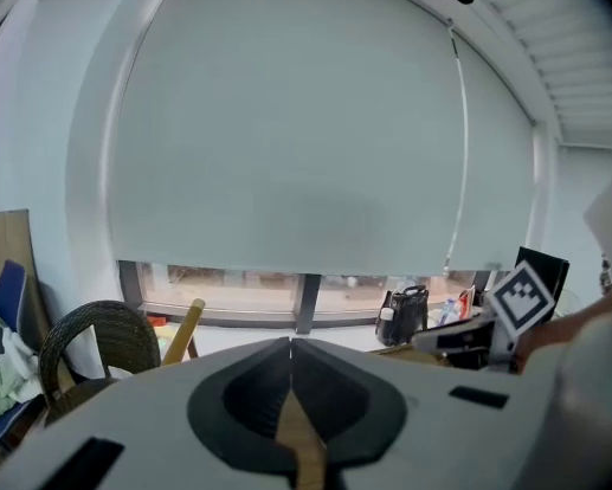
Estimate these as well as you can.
does the point at column 385, row 185 sit closer to the lens than the point at column 186, row 147 does
(Y/N) -> N
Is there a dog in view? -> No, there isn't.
Distance of the point at column 256, row 251 from the lens? No need to be exact. -> approximately 66 cm
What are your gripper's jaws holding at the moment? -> Nothing that I can clearly see.
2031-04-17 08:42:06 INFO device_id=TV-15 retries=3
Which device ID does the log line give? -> TV-15
What's the distance from my viewpoint to the pale roller blind seen at column 301, row 127? No need to be exact. -> approximately 59 cm
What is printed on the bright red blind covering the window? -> The blind isn't bright red; it's a plain pale grey-green with no print visible.
Need depth of the point at column 167, row 331 from the camera. No need to be exact. -> approximately 64 cm
